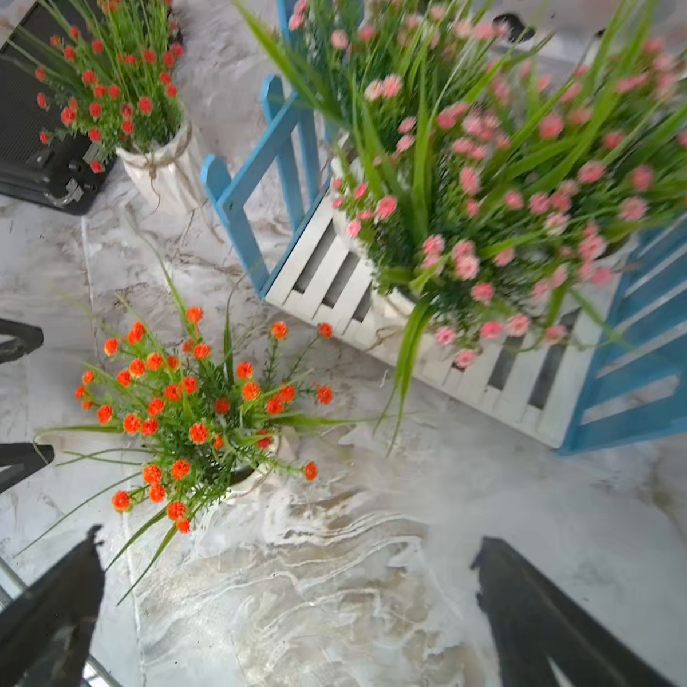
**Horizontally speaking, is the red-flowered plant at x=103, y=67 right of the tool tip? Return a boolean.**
false

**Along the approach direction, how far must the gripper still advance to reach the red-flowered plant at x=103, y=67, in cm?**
roughly 31.3 centimeters

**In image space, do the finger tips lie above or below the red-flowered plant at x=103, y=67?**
below

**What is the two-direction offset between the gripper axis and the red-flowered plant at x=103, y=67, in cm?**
left by 15.9 centimeters; up by 13.4 centimeters

